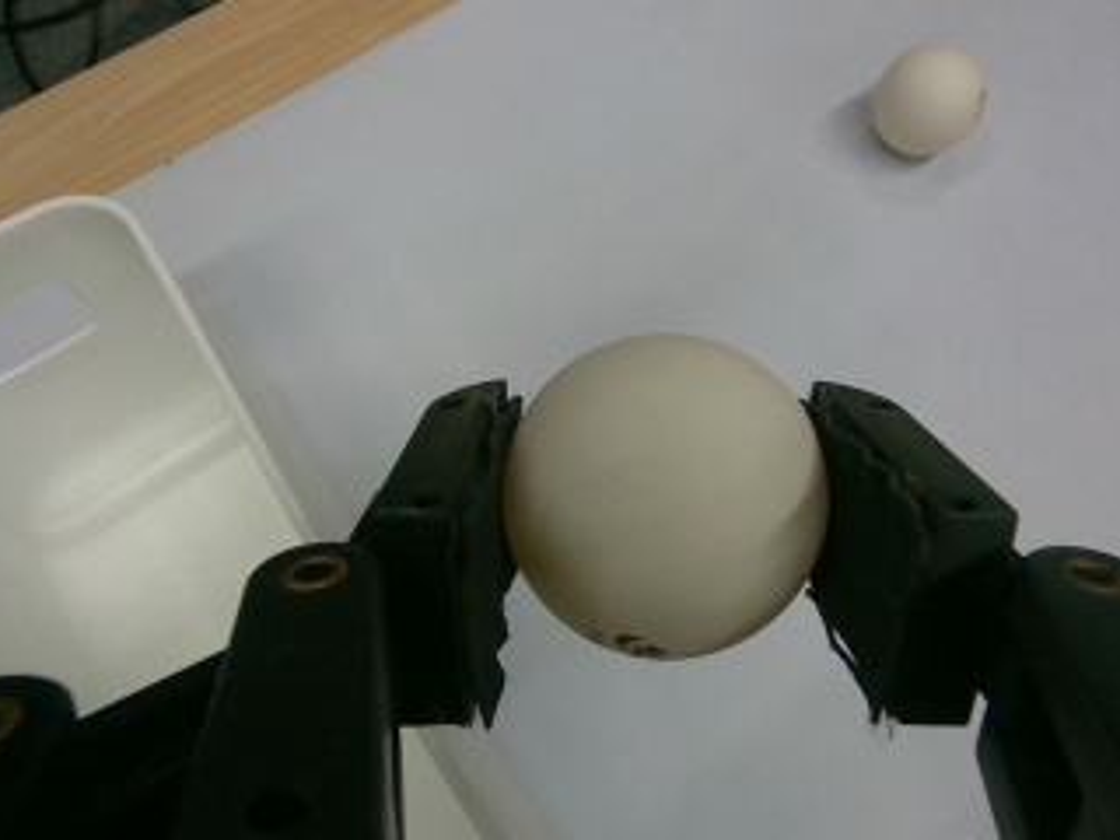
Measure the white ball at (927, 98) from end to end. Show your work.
True span: about 3.7 cm
Opposite edges: (894, 64), (963, 134)
Span in the image = sqrt((963 - 894)^2 + (134 - 64)^2) = 98 px
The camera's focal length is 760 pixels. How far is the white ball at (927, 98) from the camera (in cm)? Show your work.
Depth = focal length * true span / span in the image = 760 * 3.7 / 98 = 28.7 cm
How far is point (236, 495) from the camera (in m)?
0.259
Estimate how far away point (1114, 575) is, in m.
0.069
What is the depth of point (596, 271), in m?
0.290
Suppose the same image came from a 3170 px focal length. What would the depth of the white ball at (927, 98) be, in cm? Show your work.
Depth = focal length * true span / span in the image = 3170 * 3.7 / 98 = 119.7 cm
